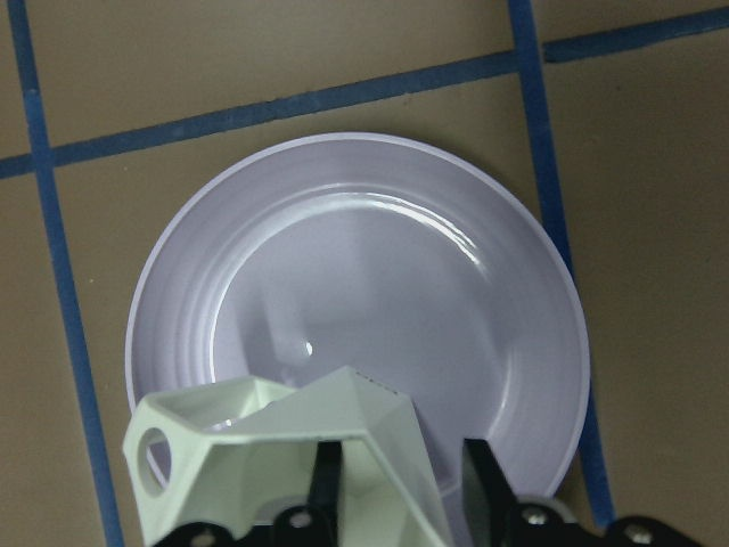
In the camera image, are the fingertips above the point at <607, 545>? Yes.
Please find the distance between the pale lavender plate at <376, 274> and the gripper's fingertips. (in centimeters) Approximately 9.8 cm.
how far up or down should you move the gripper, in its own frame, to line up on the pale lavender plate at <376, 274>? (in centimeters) Up 5.0 cm.
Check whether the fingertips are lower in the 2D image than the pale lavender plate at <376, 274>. Yes.
